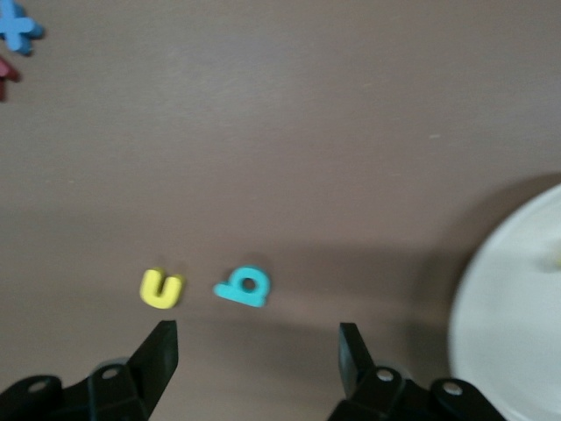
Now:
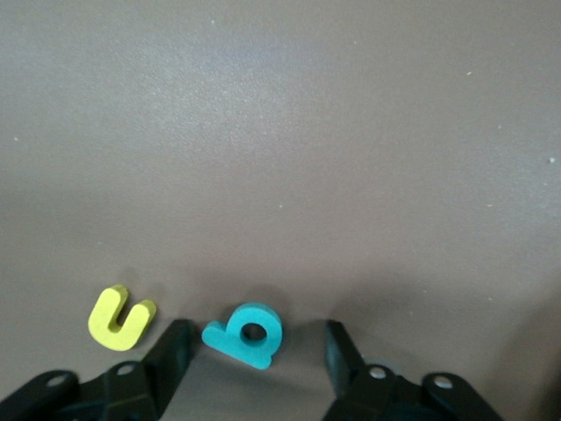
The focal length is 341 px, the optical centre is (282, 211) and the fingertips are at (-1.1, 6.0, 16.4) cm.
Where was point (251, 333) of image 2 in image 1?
[247, 284]
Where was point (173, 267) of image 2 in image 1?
[189, 249]
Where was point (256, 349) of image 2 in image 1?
[251, 294]
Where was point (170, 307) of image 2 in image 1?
[192, 275]
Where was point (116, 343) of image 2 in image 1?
[162, 304]
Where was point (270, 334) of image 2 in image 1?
[261, 284]
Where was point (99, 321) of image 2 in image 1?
[146, 291]
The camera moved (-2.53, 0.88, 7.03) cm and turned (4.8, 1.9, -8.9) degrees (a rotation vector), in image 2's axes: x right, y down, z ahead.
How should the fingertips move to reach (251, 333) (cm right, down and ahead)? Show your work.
Match in image 1: (247, 284)
Lens distortion: small
Without the rotation = (247, 284) rotated by (-4.8, -1.9, 8.9) degrees = (221, 307)
Parallax in x = 221 - 251 = -30 px
Pixels from centre = 221 - 282 = -61 px
Depth = (focal length × move right - pixels from centre × move ahead) / parallax = (341 × (-2.53) - (-61) × 7.03) / (-30) = (-862.73 - (-428.83)) / (-30) = -433.9 / (-30) = 14.5 cm
Right of the camera = (x - centre x) × depth / focal length = (251 - 282) × 14.5 / 341 = -1.3 cm
Down from the camera = (y - centre y) × depth / focal length = (333 - 211) × 14.5 / 341 = 5.2 cm
Offset = (right, down, depth) - fingertips = (-1.3, 5.2, 14.5) - (-1.1, 6.0, 16.4) = (-0.2, -0.8, -1.9) cm
Would the fingertips close on that exact spot? maybe
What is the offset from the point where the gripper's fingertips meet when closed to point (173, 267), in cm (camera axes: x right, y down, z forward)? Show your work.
Match in image 1: (189, 249)
Lens distortion: small
Without the rotation = (189, 249) rotated by (-4.8, -1.9, 8.9) degrees = (169, 263)
Parallax in x = 169 - 173 = -4 px, too small to triangulate
Depth by eye ≈ 15.2 cm
Right of the camera = (x - centre x) × depth / focal length = (173 - 282) × 15.2 / 341 = -4.9 cm
Down from the camera = (y - centre y) × depth / focal length = (267 - 211) × 15.2 / 341 = 2.5 cm
Offset = (right, down, depth) - fingertips = (-4.9, 2.5, 15.2) - (-1.1, 6.0, 16.4) = (-3.8, -3.5, -1.2) cm
Would the fingertips close on that exact spot? no
